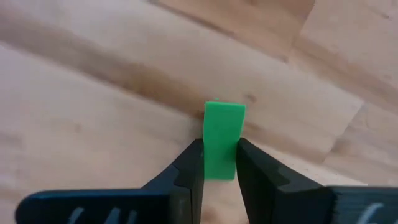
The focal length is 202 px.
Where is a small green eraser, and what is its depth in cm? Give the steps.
Location: (223, 133)
Edge pixels: (203, 140), (237, 143)
Apparent size = sqrt((237 - 203)^2 + (143 - 140)^2) = 34 px
Real size: about 1.7 cm
Distance = focal length * real size / apparent size = 202 * 1.7 / 34 = 10.1 cm
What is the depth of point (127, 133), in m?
0.113
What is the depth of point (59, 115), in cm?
11.0
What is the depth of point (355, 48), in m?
0.096
